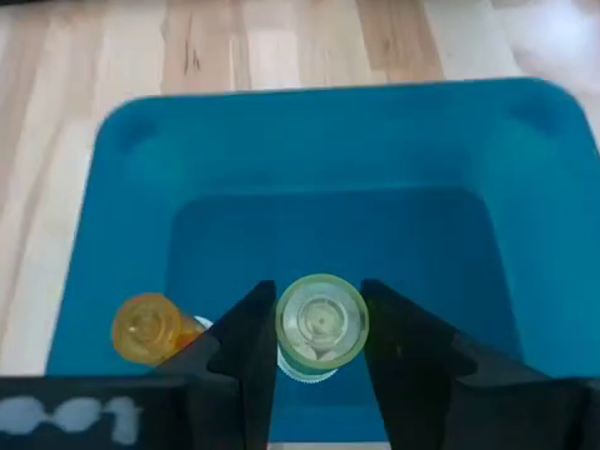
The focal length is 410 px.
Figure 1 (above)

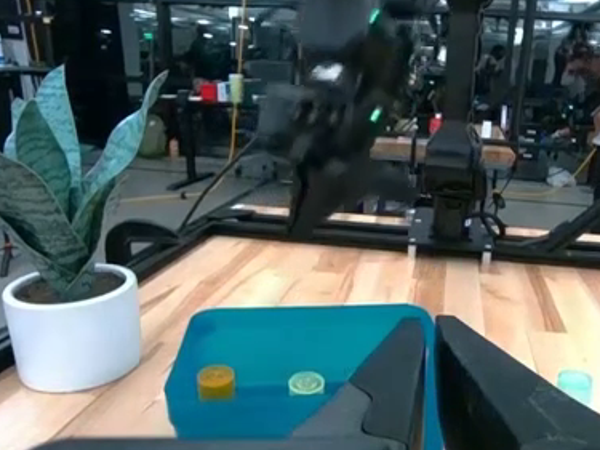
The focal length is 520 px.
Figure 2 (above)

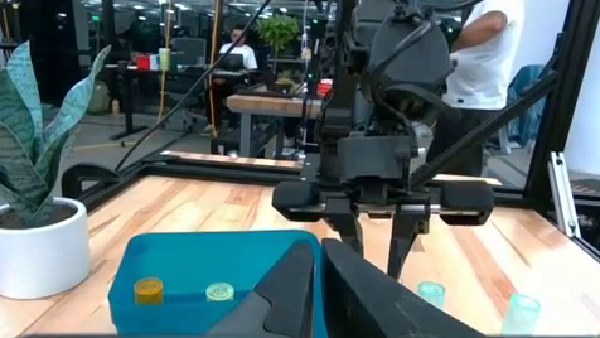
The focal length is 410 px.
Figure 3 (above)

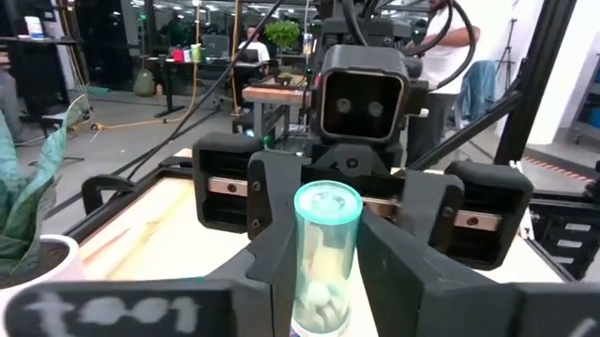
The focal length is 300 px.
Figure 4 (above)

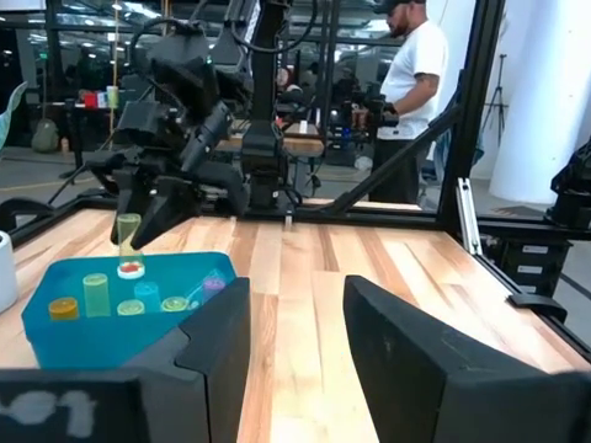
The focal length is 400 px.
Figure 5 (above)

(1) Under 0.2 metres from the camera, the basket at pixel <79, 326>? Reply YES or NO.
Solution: NO
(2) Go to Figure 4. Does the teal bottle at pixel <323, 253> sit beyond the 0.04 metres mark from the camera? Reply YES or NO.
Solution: YES
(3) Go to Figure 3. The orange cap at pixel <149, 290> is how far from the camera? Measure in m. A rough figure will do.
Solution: 0.32
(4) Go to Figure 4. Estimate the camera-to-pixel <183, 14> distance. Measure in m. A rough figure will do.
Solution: 3.94
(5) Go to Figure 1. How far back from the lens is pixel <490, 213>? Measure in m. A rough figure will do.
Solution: 0.20
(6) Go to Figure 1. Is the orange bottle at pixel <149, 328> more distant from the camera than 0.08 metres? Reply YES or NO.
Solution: YES
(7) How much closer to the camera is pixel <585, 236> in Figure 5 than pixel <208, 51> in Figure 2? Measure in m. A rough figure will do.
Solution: 3.69
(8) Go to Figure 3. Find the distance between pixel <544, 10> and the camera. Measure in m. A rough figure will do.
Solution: 3.47
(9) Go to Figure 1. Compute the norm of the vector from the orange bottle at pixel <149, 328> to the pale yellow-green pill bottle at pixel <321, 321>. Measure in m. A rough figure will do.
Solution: 0.06
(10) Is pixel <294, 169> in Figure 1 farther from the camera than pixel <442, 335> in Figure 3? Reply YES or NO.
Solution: YES
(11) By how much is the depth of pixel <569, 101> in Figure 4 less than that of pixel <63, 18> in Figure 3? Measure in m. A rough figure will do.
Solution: 0.68
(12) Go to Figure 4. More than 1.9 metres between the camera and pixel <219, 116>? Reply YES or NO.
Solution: YES
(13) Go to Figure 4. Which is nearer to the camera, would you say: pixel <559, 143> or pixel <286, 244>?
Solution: pixel <286, 244>
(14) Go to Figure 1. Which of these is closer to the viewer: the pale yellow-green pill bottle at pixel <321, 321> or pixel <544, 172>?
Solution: pale yellow-green pill bottle at pixel <321, 321>
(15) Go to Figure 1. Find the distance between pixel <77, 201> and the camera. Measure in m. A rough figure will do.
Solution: 0.22
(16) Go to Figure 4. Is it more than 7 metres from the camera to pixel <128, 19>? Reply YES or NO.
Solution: NO
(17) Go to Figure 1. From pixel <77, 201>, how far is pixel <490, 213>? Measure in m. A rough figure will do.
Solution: 0.22
